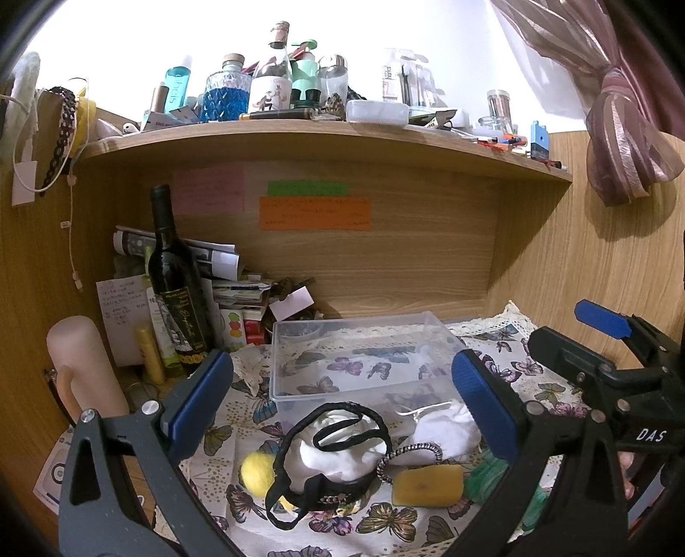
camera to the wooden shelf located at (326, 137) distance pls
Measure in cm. The wooden shelf located at (326, 137) sits about 26.0 cm away.
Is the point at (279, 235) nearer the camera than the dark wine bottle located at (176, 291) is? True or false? false
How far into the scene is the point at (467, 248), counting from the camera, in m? Roughly 0.551 m.
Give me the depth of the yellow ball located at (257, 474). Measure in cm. Close to 17.4 cm.
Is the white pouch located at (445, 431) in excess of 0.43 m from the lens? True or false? false
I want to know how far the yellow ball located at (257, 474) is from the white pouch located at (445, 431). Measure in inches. approx 7.5 in
